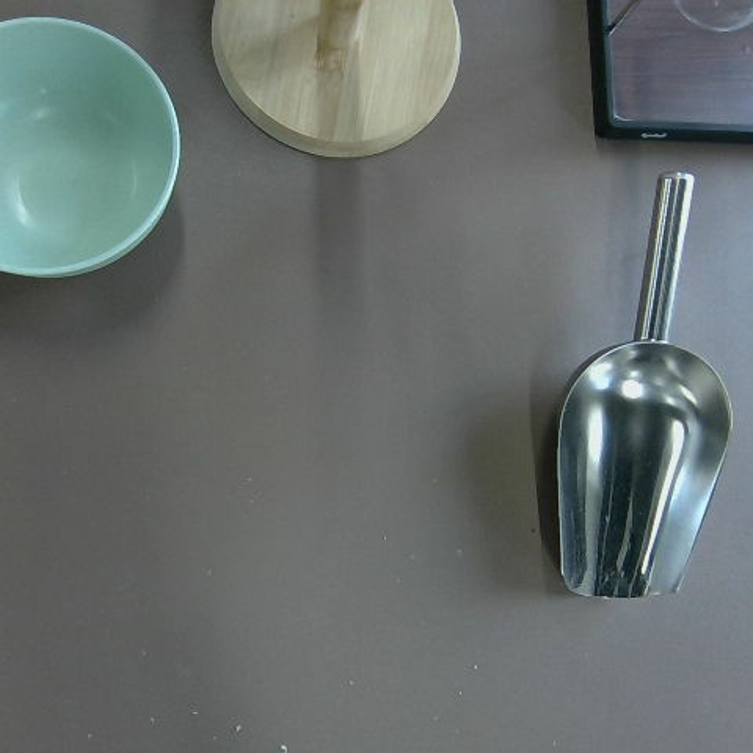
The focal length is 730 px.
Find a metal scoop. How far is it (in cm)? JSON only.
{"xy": [647, 416], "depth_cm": 40.9}
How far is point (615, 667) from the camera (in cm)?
41.6
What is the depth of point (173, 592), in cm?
39.4
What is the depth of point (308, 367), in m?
0.417
